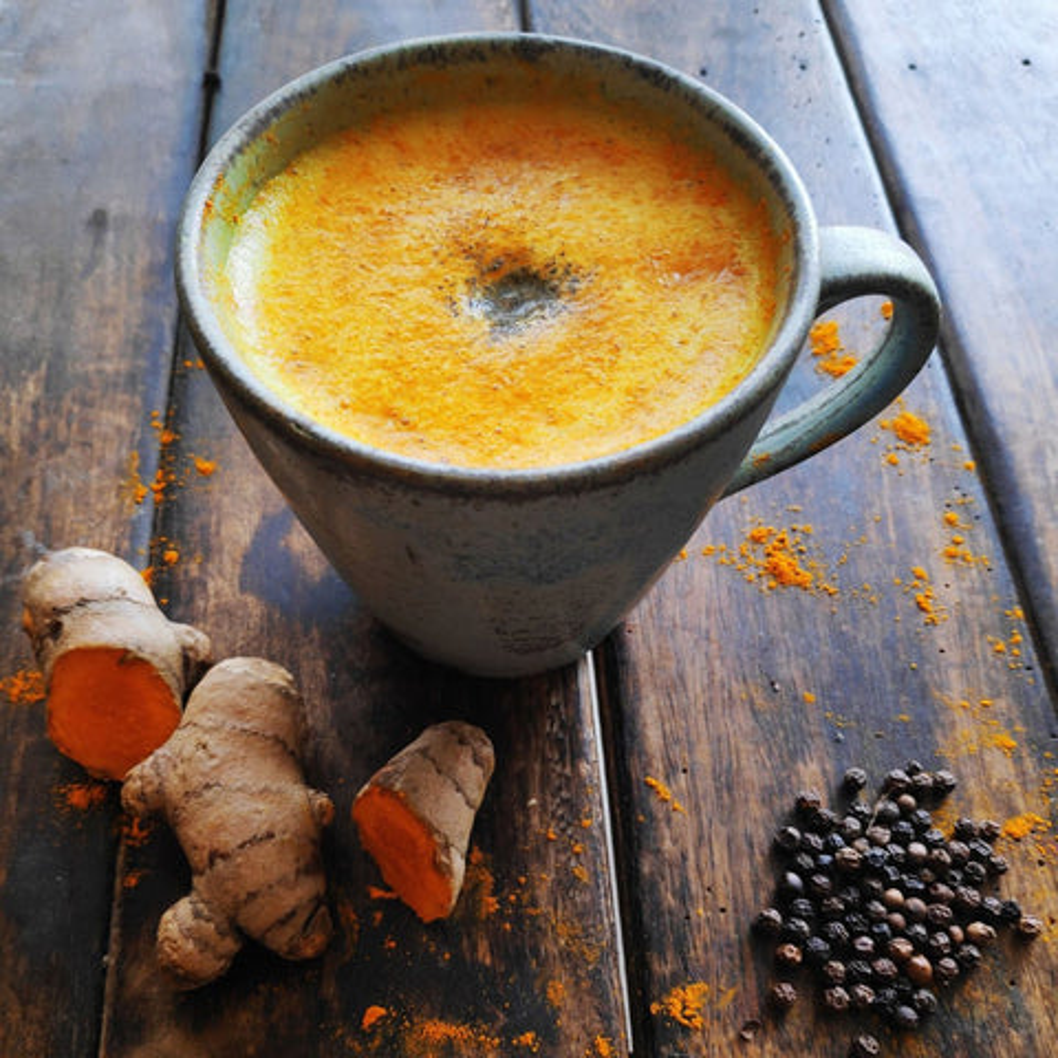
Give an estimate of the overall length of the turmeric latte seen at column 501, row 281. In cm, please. The estimate for the length of the turmeric latte seen at column 501, row 281 is 8.4 centimetres.
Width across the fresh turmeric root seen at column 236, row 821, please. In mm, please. Side to side, the width of the fresh turmeric root seen at column 236, row 821 is about 31 millimetres.
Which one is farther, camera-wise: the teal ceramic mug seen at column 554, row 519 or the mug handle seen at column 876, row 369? In this photo, of the teal ceramic mug seen at column 554, row 519 and the mug handle seen at column 876, row 369, the more distant one is the mug handle.
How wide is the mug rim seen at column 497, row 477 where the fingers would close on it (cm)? The mug rim seen at column 497, row 477 has a width of 8.7 centimetres.
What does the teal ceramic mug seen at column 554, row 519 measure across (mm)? The width of the teal ceramic mug seen at column 554, row 519 is 91 millimetres.
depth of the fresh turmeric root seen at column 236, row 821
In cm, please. In camera coordinates, the fresh turmeric root seen at column 236, row 821 has a depth of 27.8 centimetres.
